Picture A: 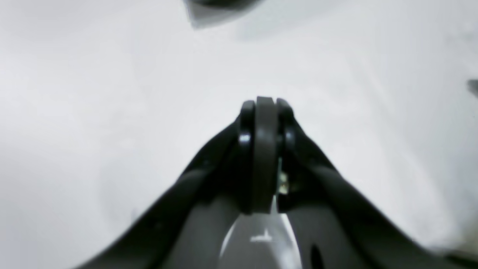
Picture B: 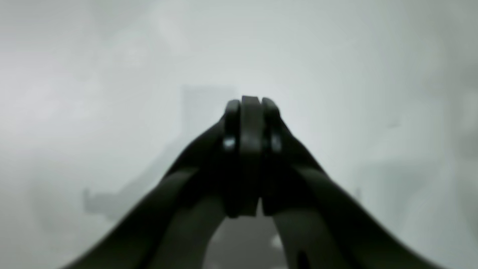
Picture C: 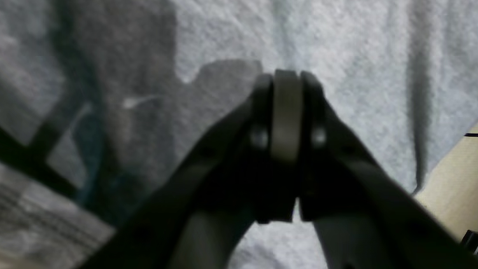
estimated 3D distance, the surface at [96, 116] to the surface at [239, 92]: 2.3 inches
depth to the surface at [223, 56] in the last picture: 5.9 inches
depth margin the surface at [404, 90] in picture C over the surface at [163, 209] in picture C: 4.5 inches
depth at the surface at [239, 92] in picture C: 6.1 inches
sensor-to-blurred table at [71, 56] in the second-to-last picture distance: 7.6 inches
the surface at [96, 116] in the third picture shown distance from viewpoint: 5.7 inches
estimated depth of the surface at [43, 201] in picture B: 7.1 inches
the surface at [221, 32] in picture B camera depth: 7.5 inches
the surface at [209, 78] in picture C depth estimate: 5.9 inches
